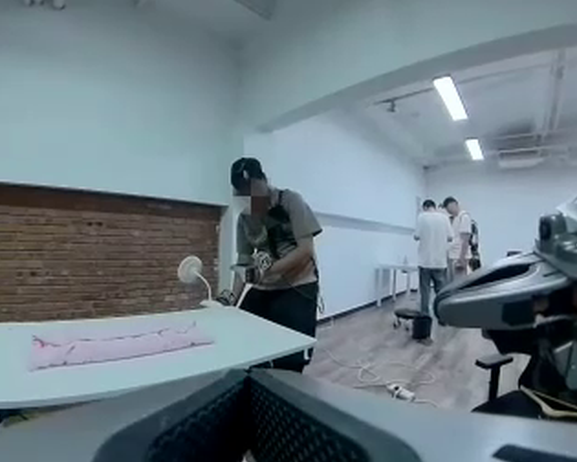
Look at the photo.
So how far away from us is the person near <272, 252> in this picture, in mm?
1543 millimeters
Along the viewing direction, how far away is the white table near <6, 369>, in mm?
447 millimeters
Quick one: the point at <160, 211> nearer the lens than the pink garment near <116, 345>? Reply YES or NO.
NO
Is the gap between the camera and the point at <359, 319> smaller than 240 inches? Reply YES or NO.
YES
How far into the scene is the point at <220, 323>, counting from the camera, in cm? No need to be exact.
109 centimeters
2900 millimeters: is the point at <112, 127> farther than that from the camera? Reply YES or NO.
NO
